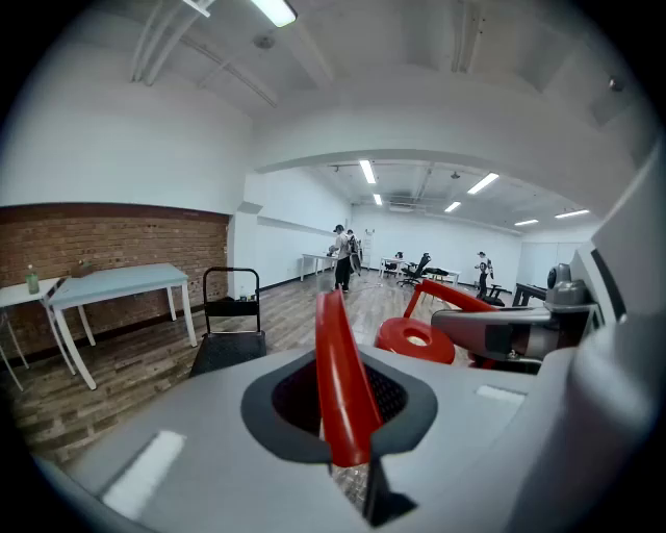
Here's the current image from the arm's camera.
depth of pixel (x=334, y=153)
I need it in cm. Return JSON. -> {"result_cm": 148}
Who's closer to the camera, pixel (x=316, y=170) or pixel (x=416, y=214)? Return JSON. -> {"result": "pixel (x=316, y=170)"}
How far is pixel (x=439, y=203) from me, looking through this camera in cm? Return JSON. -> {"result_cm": 513}
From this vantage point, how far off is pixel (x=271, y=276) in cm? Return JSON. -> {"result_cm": 311}
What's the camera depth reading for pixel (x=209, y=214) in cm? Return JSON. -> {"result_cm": 177}
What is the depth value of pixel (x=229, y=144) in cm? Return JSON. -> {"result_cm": 160}
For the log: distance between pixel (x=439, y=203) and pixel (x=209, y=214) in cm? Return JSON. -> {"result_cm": 701}
